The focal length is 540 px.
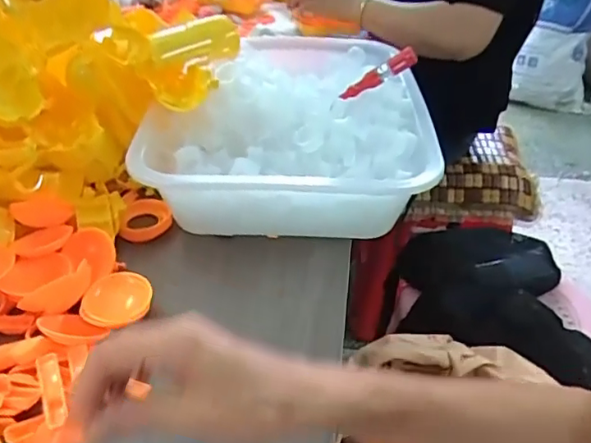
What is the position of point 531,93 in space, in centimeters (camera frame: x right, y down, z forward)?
(88.4, -47.8, 203.8)

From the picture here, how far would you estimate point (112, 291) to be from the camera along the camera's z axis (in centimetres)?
46.4

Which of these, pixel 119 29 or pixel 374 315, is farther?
pixel 374 315

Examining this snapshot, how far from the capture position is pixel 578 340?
2.497ft

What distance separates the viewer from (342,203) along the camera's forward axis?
488 millimetres

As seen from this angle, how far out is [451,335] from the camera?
725 mm

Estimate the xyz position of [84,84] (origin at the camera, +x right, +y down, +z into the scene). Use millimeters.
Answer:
(-220, -143, 568)

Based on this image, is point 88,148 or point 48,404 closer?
point 48,404

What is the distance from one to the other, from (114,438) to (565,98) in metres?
2.27

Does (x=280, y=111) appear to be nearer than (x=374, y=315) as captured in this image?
Yes

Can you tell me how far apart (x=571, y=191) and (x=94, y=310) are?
1.71m

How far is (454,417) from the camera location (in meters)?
0.32

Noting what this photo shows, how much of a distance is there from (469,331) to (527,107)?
1.58 m

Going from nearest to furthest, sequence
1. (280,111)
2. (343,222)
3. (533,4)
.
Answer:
1. (343,222)
2. (280,111)
3. (533,4)

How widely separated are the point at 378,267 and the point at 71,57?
0.78 metres

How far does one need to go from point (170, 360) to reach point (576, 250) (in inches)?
61.98

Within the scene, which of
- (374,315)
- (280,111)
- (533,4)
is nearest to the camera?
(280,111)

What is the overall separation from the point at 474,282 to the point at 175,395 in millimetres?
662

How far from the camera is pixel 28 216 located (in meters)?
0.51

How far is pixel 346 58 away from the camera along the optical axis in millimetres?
747

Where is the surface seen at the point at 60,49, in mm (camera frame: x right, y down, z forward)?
(-239, -175, 554)

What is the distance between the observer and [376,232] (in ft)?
1.76

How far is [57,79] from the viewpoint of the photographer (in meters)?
0.57
